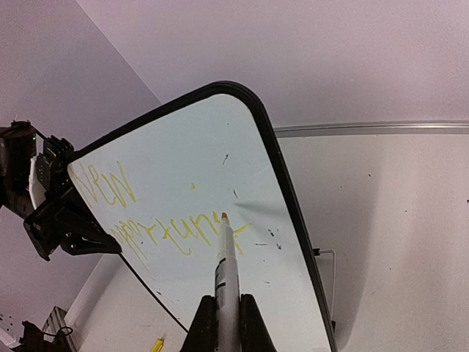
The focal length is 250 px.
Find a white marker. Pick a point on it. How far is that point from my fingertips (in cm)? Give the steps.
Where the fingertips would meet: at (234, 302), depth ~ 9.4 cm
White marker: at (226, 260), depth ~ 11.4 cm
Forward = object depth - fingertip depth = 11.4 - 9.4 = 2.0 cm
Right of the fingertips ~ -0.4 cm
Down from the fingertips ~ -1.2 cm
Distance = sqrt(forward**2 + right**2 + down**2) = sqrt(2.0**2 + (-0.4)**2 + (-1.2)**2) = 2.4 cm
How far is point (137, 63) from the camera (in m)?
0.716
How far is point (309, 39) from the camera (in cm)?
40.1
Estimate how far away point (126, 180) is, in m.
0.177
